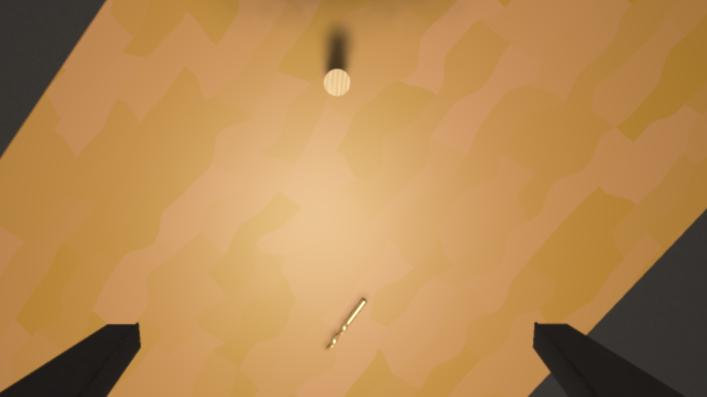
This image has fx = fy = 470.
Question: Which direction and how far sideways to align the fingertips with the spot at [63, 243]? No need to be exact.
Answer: Left 25 centimeters

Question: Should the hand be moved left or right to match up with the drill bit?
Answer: Right

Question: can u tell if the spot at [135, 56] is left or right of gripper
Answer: Left

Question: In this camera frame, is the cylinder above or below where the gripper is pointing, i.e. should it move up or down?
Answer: Up

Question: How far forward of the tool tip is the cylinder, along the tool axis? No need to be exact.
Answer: 22 centimeters

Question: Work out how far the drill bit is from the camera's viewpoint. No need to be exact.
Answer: 44 centimeters

